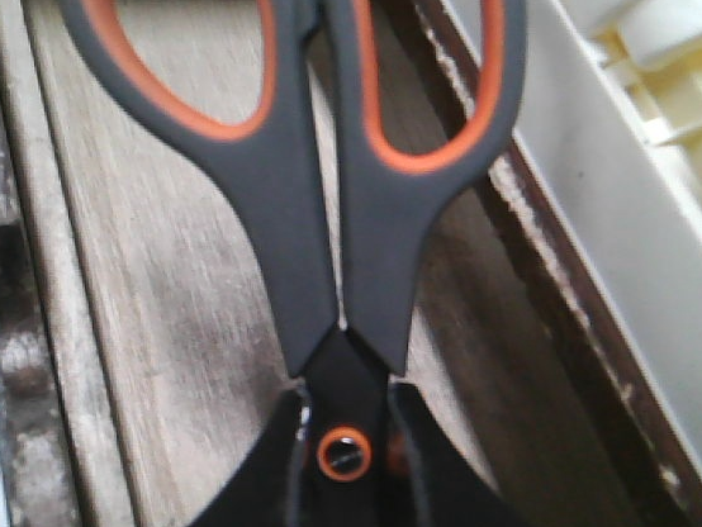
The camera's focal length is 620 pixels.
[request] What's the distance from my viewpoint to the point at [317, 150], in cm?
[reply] 11.1
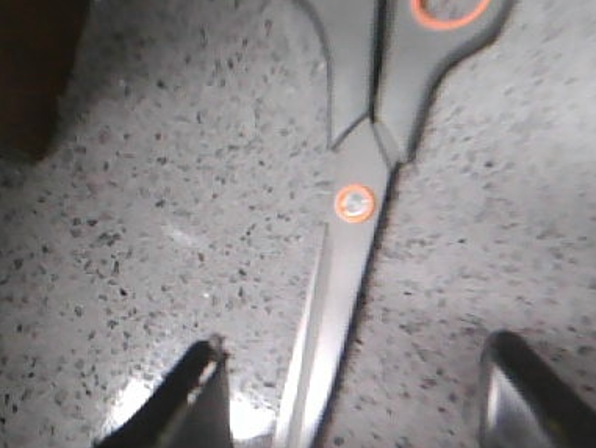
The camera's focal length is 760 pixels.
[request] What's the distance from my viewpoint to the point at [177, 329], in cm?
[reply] 21.6
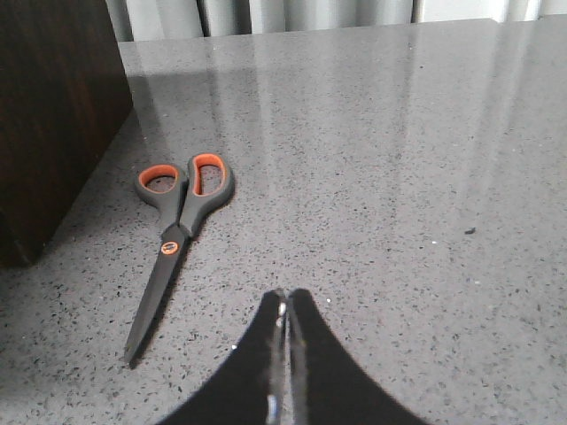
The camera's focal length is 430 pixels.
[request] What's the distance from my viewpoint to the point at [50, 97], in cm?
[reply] 30.9
